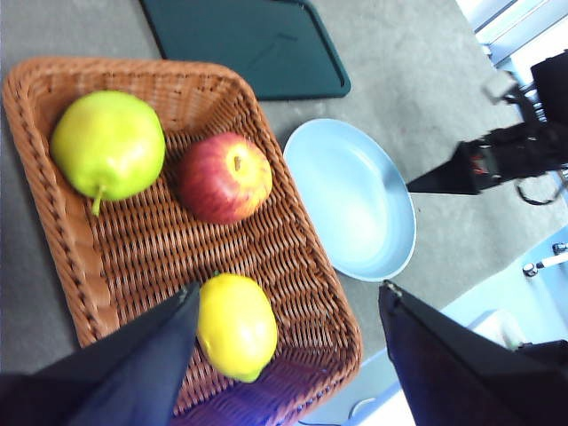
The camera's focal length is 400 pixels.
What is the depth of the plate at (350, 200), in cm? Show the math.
Physical span ≈ 20.8 cm
Edges: (320, 119), (392, 277)
Span in the image = √((392 − 320)² + (277 − 119)²) = 174 px
Depth = focal length × physical span ÷ span in the image = 400 × 20.8 ÷ 174 = 47.8 cm
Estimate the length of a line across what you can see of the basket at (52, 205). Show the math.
Physical span ≈ 19.7 cm
Edges: (61, 283), (294, 185)
Span in the image = √((294 − 61)² + (283 − 185)²) = 253 px
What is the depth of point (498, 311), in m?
0.571
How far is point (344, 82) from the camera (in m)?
0.566
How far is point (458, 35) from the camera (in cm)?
88.5
